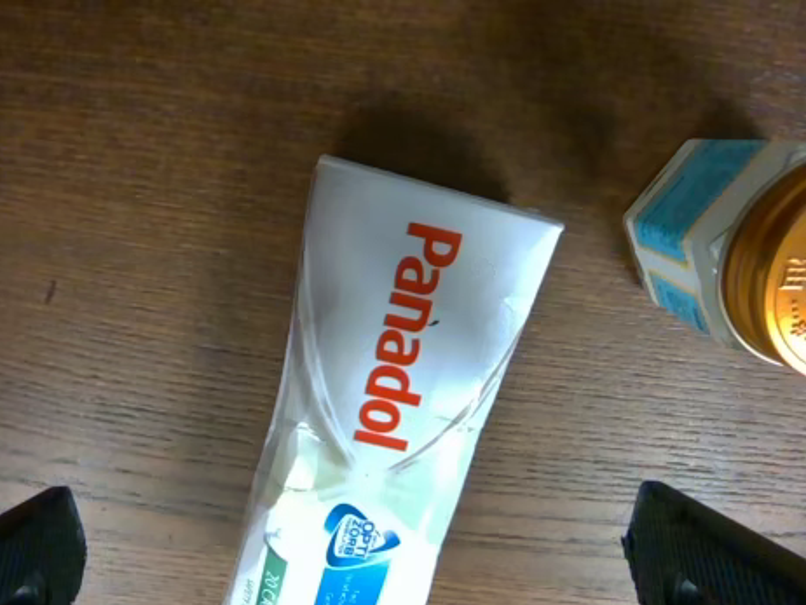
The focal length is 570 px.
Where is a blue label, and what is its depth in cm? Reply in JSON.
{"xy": [714, 164], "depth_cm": 11.7}
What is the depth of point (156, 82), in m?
0.134
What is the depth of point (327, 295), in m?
0.113
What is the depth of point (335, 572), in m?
0.130
